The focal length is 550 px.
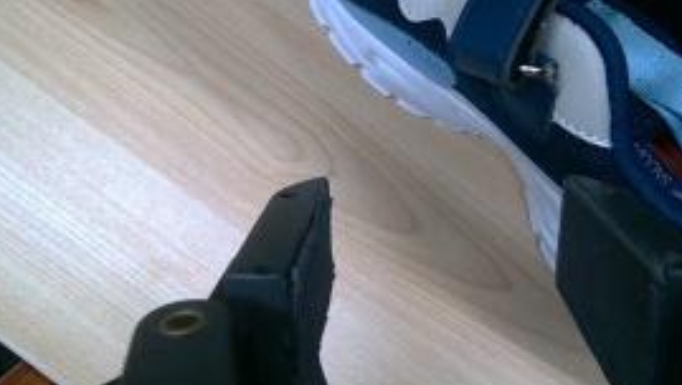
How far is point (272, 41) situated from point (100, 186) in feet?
0.276

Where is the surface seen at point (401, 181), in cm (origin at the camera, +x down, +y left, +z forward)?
(-0.4, -2.3, 20.3)

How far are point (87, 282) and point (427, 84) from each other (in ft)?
0.467

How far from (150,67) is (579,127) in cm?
16.5

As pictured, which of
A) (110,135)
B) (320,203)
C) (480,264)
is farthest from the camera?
(110,135)

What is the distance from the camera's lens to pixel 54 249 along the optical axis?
8.47 inches

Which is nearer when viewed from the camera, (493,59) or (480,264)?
(493,59)

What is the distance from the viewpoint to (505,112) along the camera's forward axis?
0.138 metres

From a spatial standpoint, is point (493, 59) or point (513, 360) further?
point (513, 360)

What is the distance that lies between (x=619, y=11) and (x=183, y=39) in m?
0.156

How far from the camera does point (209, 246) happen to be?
0.209 metres

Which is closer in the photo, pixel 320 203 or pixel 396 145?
pixel 320 203

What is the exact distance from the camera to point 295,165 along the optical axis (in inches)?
8.20

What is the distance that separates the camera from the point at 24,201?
0.716 ft

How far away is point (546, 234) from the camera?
0.606ft

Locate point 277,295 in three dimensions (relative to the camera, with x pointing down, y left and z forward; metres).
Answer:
(0.013, 0.008, 0.073)

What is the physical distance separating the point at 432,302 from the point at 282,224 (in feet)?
0.403

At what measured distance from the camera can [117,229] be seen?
0.700ft

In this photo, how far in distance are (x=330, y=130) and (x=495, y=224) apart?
0.070 m

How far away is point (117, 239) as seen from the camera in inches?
8.38

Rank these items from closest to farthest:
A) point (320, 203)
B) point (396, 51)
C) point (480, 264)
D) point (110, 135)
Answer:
1. point (320, 203)
2. point (396, 51)
3. point (480, 264)
4. point (110, 135)

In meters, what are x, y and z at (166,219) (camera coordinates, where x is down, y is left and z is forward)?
(0.010, 0.064, 0.212)

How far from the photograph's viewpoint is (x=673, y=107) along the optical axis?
5.23 inches
